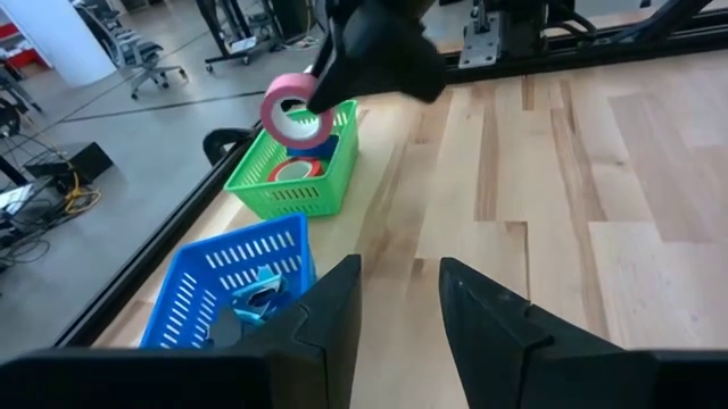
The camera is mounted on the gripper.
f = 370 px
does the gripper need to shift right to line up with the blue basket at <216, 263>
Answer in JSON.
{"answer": false}
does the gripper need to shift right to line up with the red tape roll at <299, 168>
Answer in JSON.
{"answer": false}
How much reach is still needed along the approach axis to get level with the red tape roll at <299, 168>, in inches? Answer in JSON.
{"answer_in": 12.2}
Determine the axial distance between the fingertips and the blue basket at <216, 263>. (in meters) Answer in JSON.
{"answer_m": 0.177}
